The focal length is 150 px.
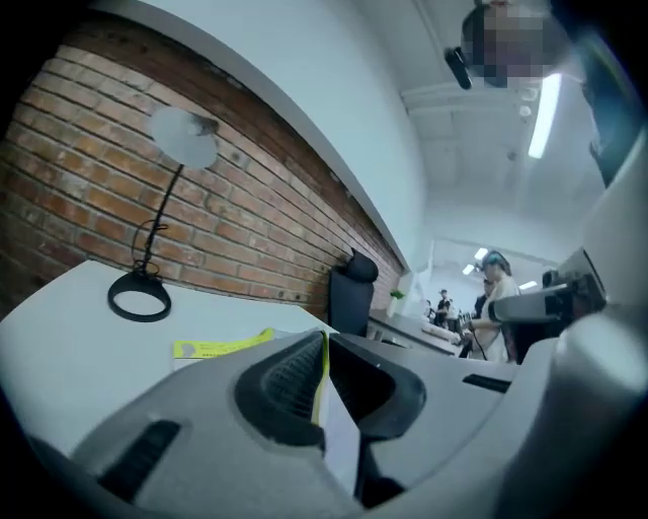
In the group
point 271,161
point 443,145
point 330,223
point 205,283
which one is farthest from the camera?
point 443,145

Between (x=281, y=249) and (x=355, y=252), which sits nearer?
(x=281, y=249)

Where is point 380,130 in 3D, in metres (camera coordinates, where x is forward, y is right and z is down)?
(0.799, 0.366, -0.854)

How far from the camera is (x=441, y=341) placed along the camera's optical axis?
0.979 m

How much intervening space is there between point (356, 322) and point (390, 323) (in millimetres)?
361

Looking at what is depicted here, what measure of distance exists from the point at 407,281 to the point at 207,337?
2630 millimetres

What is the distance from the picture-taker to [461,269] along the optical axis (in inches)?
136.04

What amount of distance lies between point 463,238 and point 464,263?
7.353 ft

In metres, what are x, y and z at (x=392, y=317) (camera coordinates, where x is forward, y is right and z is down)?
(1.440, 0.693, 0.592)

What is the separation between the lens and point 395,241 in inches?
53.01

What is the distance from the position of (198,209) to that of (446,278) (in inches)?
199.03

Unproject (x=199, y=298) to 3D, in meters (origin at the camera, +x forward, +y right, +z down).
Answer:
(0.382, -0.376, 0.117)

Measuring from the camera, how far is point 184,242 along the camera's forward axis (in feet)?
1.221

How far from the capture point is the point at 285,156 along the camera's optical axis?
1.812ft

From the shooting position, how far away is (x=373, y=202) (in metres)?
0.876

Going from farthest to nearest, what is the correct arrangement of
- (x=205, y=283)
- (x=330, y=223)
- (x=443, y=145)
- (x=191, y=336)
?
(x=443, y=145)
(x=330, y=223)
(x=205, y=283)
(x=191, y=336)

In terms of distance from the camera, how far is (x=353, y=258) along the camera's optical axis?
87.5 cm

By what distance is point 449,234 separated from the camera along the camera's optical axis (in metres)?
2.131

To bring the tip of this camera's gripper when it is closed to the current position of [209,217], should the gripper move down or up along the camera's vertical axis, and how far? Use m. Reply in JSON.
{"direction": "up", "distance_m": 0.189}

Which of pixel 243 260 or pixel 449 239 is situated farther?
pixel 449 239

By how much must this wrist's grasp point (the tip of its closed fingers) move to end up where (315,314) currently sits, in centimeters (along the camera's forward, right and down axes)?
(79.8, -6.4, 28.3)

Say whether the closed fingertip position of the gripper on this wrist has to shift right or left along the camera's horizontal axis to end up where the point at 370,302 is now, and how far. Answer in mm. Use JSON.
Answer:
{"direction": "right", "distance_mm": 333}

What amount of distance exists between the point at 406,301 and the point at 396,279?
46.7 cm

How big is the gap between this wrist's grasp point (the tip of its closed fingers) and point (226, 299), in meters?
0.506

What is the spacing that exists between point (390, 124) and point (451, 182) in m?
2.166

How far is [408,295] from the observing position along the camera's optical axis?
7.461 feet

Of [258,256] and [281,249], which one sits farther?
[281,249]
